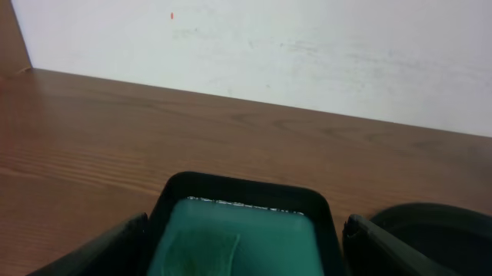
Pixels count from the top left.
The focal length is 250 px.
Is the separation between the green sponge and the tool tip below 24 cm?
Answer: Yes.
